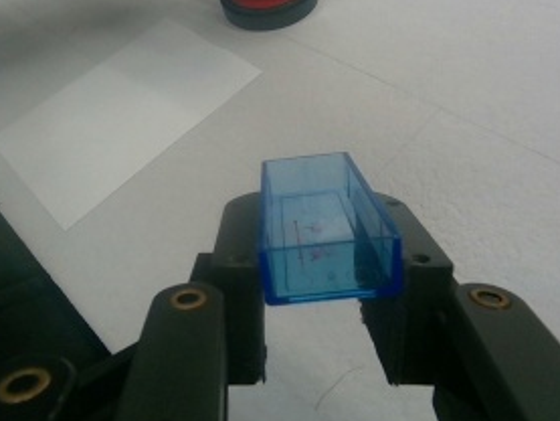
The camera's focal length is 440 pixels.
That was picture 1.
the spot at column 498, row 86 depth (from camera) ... 9.4 inches.
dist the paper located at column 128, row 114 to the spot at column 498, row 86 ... 8.4 inches.
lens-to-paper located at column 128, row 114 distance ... 10.6 inches.
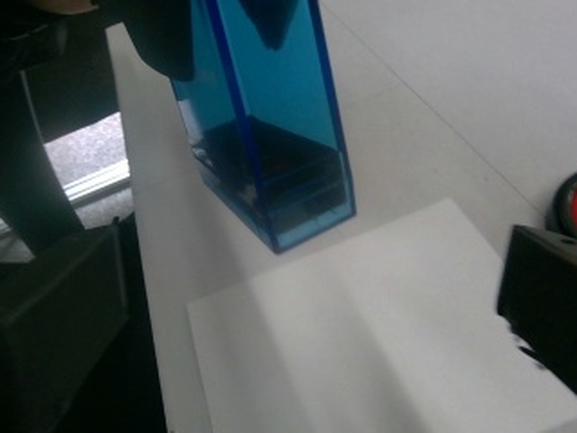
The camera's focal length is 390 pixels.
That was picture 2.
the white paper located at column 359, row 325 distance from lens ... 7.0 inches.
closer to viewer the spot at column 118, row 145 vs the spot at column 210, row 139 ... The spot at column 210, row 139.
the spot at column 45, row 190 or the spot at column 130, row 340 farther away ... The spot at column 45, row 190.
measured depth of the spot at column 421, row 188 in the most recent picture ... 8.5 inches.
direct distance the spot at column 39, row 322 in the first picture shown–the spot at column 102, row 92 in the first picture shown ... 6.0 inches.
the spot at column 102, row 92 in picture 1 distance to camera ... 11.2 inches.
